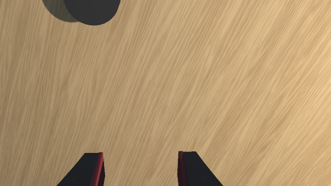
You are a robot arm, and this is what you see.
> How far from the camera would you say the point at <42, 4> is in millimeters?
297 mm
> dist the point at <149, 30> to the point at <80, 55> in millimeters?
81 mm
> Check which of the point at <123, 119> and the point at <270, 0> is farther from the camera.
The point at <123, 119>
